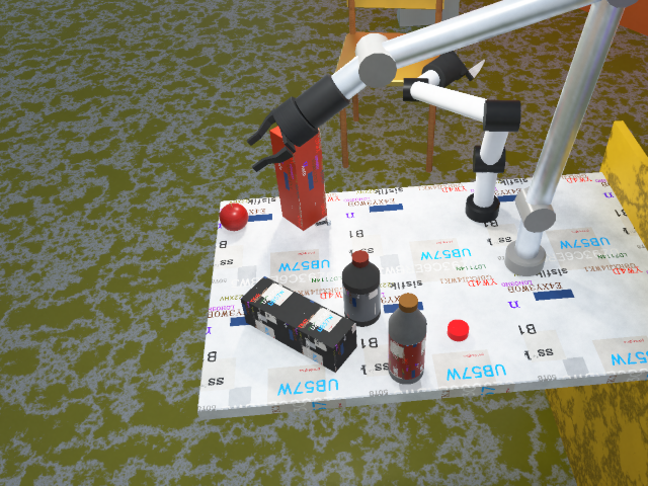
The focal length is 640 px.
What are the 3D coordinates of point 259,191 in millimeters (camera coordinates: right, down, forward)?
(-282, -225, 2855)

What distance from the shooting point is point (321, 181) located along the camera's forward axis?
4.435ft

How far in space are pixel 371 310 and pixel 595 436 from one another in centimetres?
86.5

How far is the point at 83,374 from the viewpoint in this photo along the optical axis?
2215mm

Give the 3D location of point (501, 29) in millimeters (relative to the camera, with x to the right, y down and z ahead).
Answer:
(260, -312, 929)

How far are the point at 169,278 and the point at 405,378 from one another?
160.3cm

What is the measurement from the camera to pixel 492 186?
1.322 m

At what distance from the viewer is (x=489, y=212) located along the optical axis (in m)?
1.349

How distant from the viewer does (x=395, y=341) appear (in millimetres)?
1027

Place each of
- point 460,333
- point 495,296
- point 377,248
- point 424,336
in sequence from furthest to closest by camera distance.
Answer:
1. point 377,248
2. point 495,296
3. point 460,333
4. point 424,336

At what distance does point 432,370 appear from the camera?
1.113 m

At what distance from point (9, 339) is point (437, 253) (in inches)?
67.93

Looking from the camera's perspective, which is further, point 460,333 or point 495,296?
point 495,296

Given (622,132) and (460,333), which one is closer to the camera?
(460,333)

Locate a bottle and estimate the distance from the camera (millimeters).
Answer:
[406, 341], 1014 millimeters

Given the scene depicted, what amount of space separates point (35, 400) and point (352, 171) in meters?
1.556

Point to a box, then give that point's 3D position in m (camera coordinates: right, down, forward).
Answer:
[300, 323], at (-0.041, 0.140, 1.121)

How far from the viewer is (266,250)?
1.357 metres

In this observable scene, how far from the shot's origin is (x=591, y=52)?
93.9 cm
